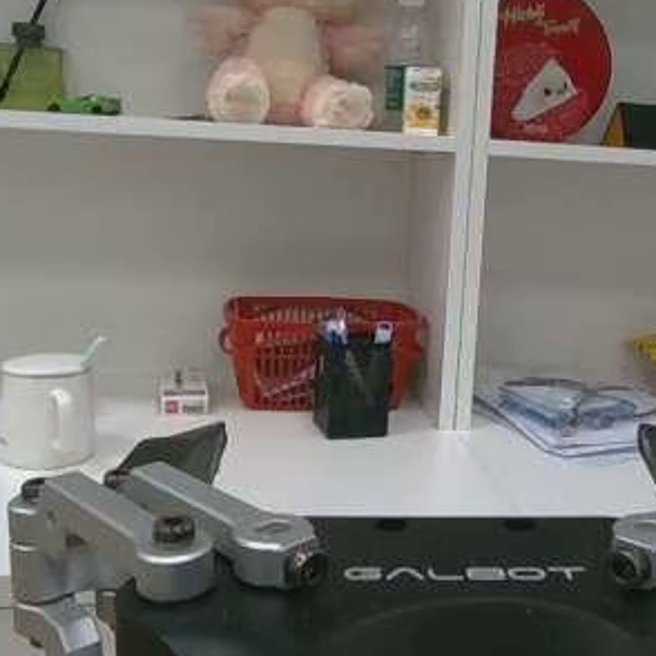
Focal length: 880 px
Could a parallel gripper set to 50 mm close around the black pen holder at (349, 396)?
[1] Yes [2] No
2

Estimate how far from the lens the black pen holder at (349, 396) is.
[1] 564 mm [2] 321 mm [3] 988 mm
3

